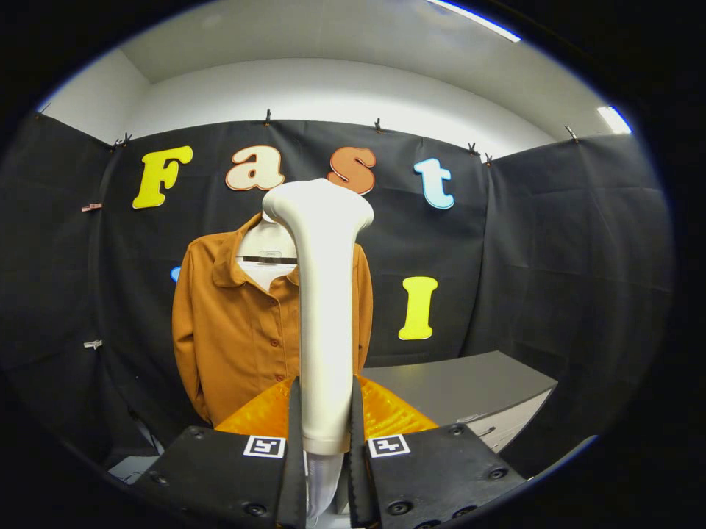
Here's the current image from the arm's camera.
> Report the depth value at pixel (145, 353).
A) 142.8 centimeters B) 99.2 centimeters C) 68.9 centimeters
C) 68.9 centimeters
> So how far away from us is the rust-orange button-up shirt at (238, 330) in this picture?
A) 45.3 centimeters B) 21.1 centimeters
A) 45.3 centimeters
> What's the depth to pixel (180, 342)?
A) 69.3 centimeters B) 119.0 centimeters C) 204.4 centimeters D) 40.3 centimeters
D) 40.3 centimeters
> In the actual world, the white garment steamer at (323, 294) is how far from the grey cabinet at (470, 389)?
A) 59.0 centimeters B) 113.7 centimeters
A) 59.0 centimeters
> i need the depth for the grey cabinet at (470, 389)
A) 85.7 centimeters B) 26.9 centimeters C) 48.0 centimeters
C) 48.0 centimeters
> In this picture, how far from the camera is the white garment steamer at (323, 294)?
A) 44.1 centimeters B) 23.2 centimeters C) 12.2 centimeters
C) 12.2 centimeters
> Which is the more distant of pixel (179, 173) and pixel (254, 359)?
A) pixel (179, 173) B) pixel (254, 359)
A) pixel (179, 173)
